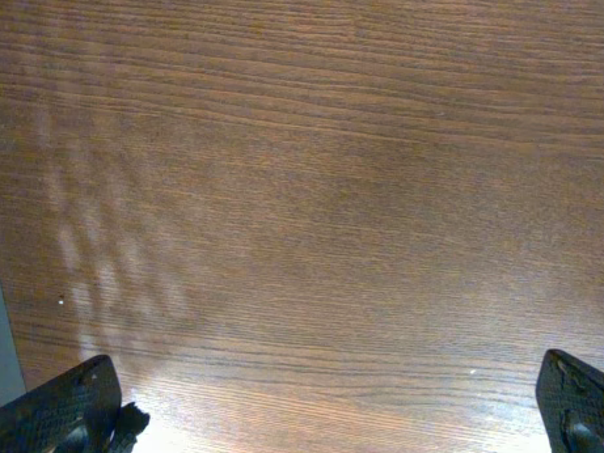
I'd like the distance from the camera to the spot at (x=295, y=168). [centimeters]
25.0 centimeters from the camera.

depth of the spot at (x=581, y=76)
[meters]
It's about 0.211 meters away.

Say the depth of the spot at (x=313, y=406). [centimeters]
Its depth is about 28.6 centimeters.

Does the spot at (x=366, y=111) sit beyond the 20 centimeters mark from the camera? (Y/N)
Y

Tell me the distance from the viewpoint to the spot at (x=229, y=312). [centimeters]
28.0 centimeters.

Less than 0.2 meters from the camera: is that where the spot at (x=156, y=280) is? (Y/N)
N

